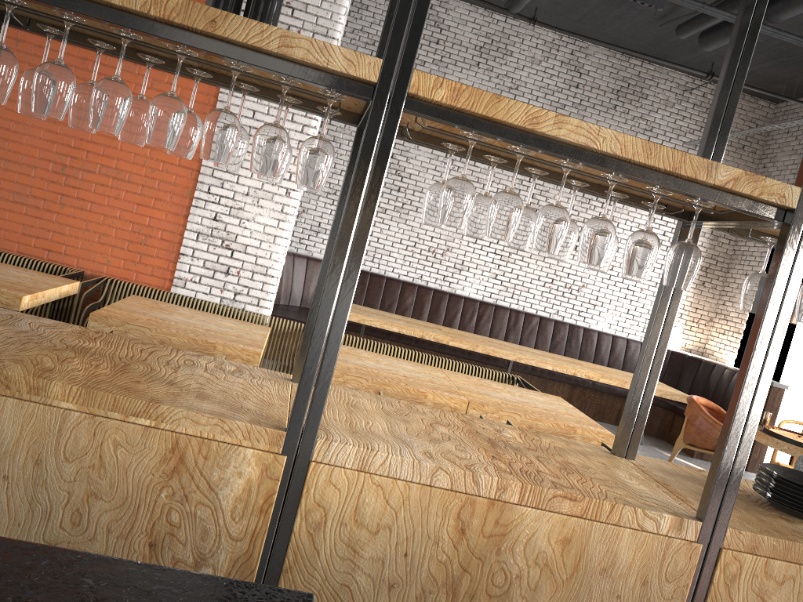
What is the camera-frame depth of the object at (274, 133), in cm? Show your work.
Edges: (285, 77), (265, 180)
Actual span parallel to the image plane ≈ 29.0 cm
Span in pixels = √((285 − 265)² + (180 − 77)²) = 105 px
Focal length ≈ 700 px
Depth = focal length × actual span / span in pixels = 700 × 29.0 / 105 = 193.3 cm
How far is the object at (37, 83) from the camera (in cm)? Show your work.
Edges: (52, 27), (29, 116)
Actual span parallel to the image plane ≈ 27.7 cm
Span in pixels = √((52 − 29)² + (116 − 27)²) = 92 px
Depth = focal length × actual span / span in pixels = 700 × 27.7 / 92 = 210.8 cm
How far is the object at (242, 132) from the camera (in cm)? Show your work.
Edges: (250, 84), (228, 171)
Actual span parallel to the image plane ≈ 28.1 cm
Span in pixels = √((250 − 228)² + (171 − 84)²) = 90 px
Depth = focal length × actual span / span in pixels = 700 × 28.1 / 90 = 218.6 cm
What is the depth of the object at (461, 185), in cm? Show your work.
Edges: (477, 134), (446, 229)
Actual span parallel to the image plane ≈ 28.8 cm
Span in pixels = √((477 − 446)² + (229 − 134)²) = 100 px
Depth = focal length × actual span / span in pixels = 700 × 28.8 / 100 = 201.6 cm
